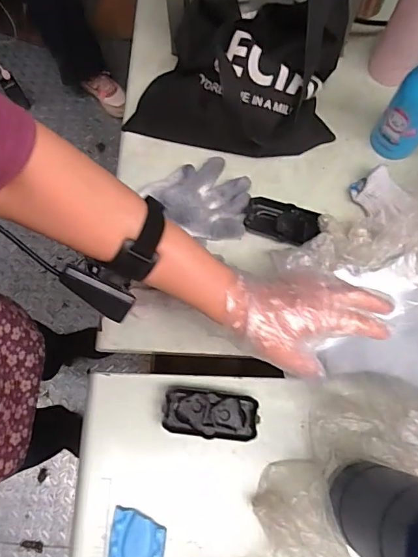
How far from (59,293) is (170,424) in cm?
99.1

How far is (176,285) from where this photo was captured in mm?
381

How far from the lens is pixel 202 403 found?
0.52 m

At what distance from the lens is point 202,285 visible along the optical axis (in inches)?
15.11

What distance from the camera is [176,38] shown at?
613mm

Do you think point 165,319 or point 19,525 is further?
point 19,525

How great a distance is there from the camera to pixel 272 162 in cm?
63.5

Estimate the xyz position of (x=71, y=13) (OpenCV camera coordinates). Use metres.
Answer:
(-0.512, -0.988, 1.523)

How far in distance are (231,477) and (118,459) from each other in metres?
0.14

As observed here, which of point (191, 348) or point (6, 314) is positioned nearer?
point (191, 348)

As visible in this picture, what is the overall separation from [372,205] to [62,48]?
5.186 ft

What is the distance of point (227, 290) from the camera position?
39.2cm

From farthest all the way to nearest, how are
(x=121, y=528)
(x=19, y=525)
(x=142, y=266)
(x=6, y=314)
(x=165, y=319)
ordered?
(x=19, y=525), (x=6, y=314), (x=165, y=319), (x=121, y=528), (x=142, y=266)

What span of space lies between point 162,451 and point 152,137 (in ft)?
1.48

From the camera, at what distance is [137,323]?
566mm

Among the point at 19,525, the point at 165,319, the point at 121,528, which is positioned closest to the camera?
the point at 121,528

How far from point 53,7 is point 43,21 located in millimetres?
81

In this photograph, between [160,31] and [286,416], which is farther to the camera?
[160,31]

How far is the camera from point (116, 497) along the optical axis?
501 mm

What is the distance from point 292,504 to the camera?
0.45m

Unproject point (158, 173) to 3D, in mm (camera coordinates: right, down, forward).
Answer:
(-80, -166, 656)

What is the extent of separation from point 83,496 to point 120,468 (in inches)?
2.15

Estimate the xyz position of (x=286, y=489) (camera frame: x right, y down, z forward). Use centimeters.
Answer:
(8.9, 24.2, 49.9)
